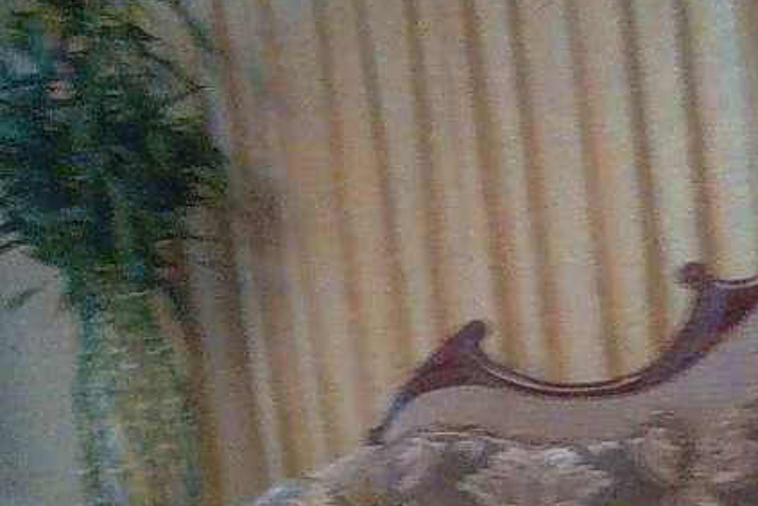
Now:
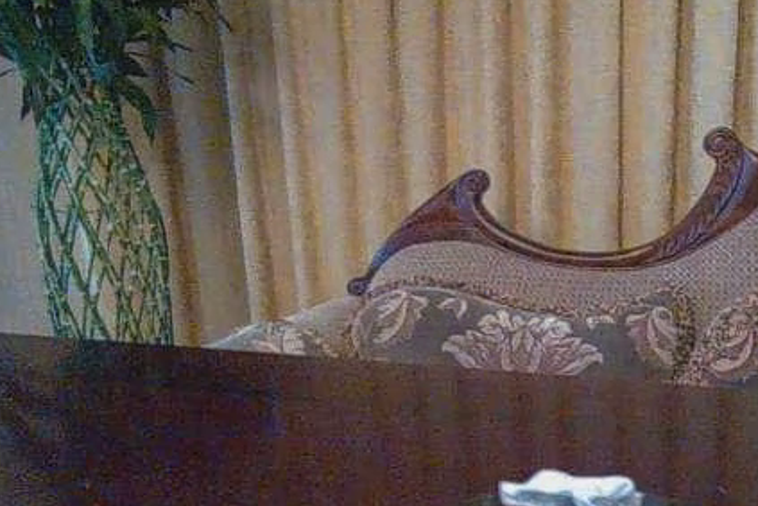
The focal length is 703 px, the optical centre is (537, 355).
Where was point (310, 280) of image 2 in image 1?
[327, 436]
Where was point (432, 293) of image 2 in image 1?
[446, 437]
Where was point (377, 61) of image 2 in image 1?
[376, 231]
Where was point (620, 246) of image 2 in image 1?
[615, 375]
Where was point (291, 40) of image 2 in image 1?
[298, 220]
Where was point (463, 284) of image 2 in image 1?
[473, 426]
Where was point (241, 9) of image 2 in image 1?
[252, 200]
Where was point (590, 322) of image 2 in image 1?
[595, 449]
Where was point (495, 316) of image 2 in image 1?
[506, 453]
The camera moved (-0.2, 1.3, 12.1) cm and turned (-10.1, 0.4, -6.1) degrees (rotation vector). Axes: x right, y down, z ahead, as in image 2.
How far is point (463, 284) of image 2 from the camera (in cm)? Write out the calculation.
Same point in image 1: (473, 426)
Lens distortion: small
Without the rotation = (473, 426) rotated by (10.1, -0.4, 6.1) degrees = (468, 295)
Parallax in y = 295 − 284 = 11 px
Pixels from centre = 295 − 355 = -60 px
Depth = (focal length × move down − pixels from centre × move ahead) ÷ parallax = (703 × 1.3 − (-60) × 12.1) ÷ 11 = (913.9 − (-726)) ÷ 11 = 1639.9 ÷ 11 = 149.1 cm
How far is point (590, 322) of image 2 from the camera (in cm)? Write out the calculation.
Same point in image 1: (595, 449)
Lens distortion: small
Without the rotation = (595, 449) rotated by (10.1, -0.4, 6.1) degrees = (586, 330)
Parallax in y = 330 − 322 = 8 px, too small to triangulate
Depth ≈ 141.0 cm
